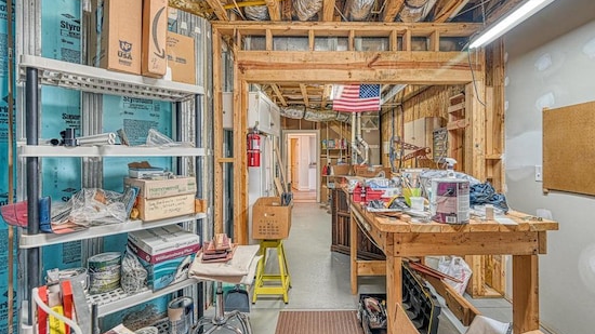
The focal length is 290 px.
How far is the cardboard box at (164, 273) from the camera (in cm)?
174.0
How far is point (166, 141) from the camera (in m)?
1.845
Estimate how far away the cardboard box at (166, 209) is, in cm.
173.8
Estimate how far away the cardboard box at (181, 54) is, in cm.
201.6
